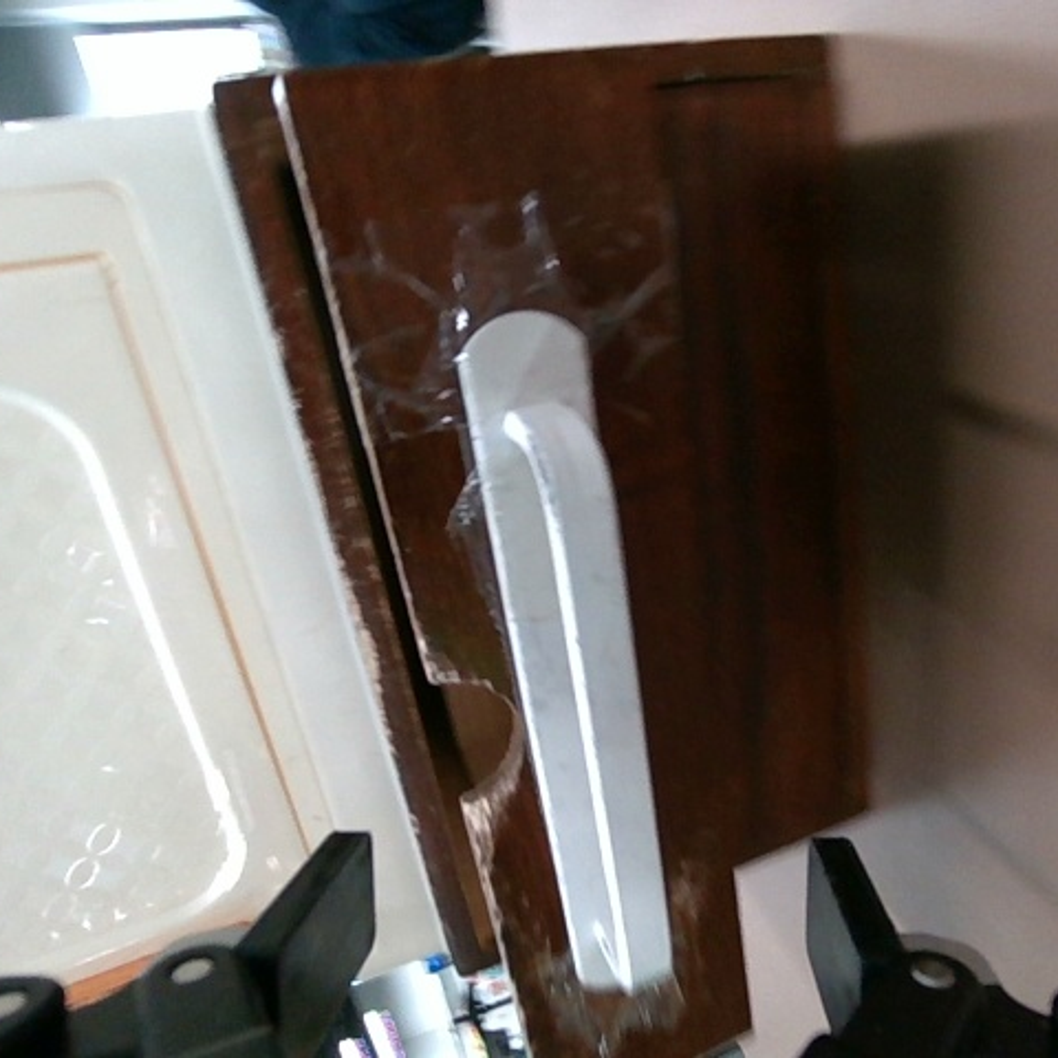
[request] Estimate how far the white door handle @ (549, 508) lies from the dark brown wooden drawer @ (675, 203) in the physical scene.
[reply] 160 millimeters
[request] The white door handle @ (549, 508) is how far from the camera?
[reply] 185 millimeters
